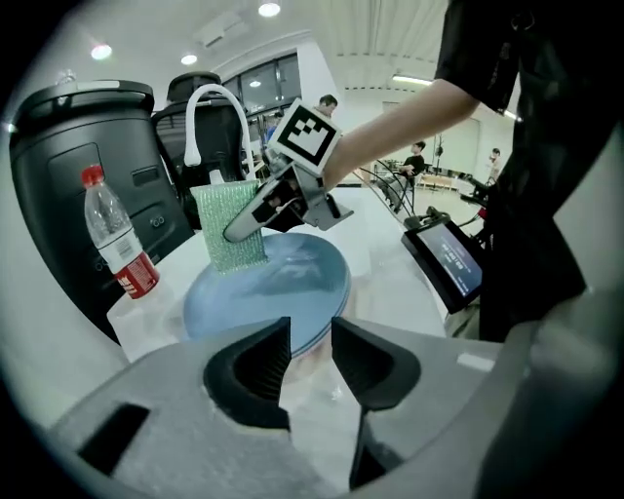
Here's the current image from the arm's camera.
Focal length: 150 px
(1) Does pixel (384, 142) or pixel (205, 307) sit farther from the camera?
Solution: pixel (205, 307)
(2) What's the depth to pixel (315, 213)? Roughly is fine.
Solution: 20 centimetres
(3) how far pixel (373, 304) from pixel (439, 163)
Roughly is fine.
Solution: 666 centimetres
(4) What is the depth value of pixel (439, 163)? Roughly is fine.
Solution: 392 centimetres
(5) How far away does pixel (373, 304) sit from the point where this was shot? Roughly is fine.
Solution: 18 centimetres
